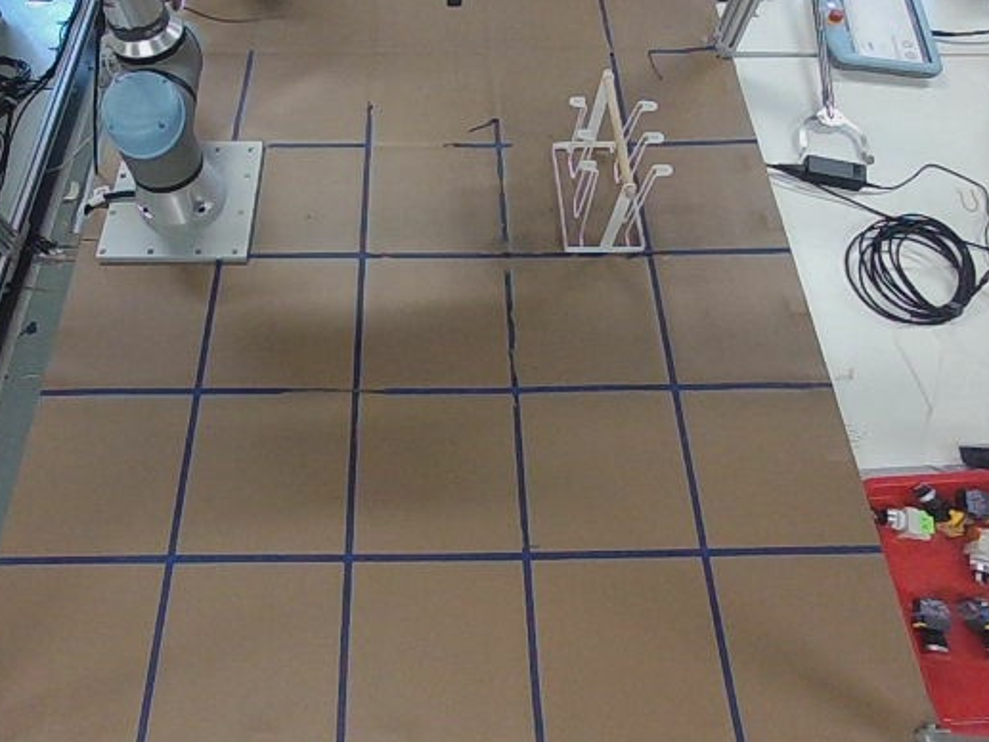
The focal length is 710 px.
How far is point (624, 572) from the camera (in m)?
0.932
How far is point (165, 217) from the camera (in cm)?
117.5
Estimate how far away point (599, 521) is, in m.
0.963
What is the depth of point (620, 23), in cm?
144.7
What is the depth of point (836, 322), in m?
1.197
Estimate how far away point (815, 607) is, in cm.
90.8
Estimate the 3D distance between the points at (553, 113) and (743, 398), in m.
0.614
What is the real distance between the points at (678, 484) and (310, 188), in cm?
76.6
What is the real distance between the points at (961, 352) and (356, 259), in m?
1.004
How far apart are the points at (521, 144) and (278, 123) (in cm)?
45.5
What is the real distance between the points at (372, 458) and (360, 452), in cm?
1.9
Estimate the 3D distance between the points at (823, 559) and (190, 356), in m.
0.940
